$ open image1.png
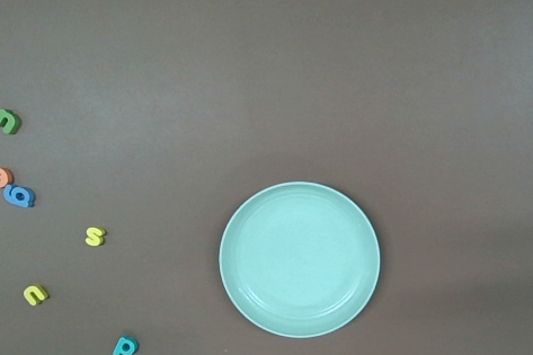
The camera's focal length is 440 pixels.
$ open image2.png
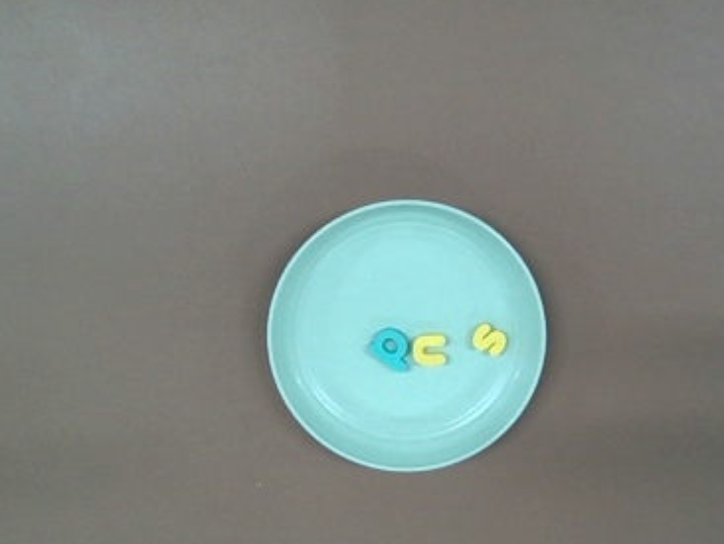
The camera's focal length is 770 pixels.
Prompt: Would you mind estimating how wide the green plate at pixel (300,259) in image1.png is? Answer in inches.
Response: 7.9 in

